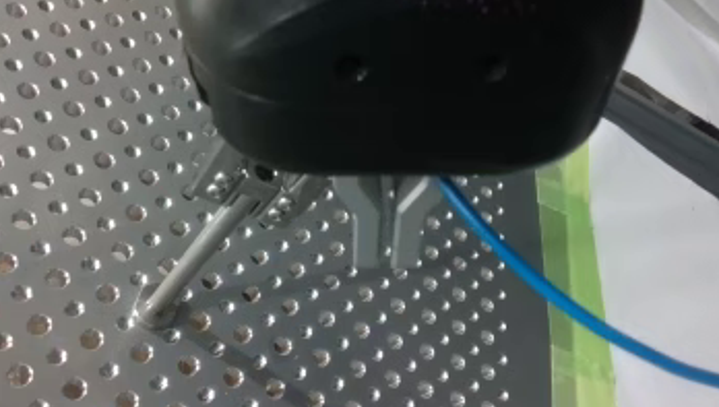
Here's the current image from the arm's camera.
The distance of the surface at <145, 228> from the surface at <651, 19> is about 591 millimeters.
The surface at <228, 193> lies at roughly 176 millimeters from the camera.
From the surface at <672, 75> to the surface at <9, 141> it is 592 millimeters.
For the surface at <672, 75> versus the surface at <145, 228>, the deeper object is the surface at <672, 75>.
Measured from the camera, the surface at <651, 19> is 667 millimeters away.
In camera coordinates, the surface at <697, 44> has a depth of 700 millimeters.
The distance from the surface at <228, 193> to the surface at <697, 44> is 683 millimeters.
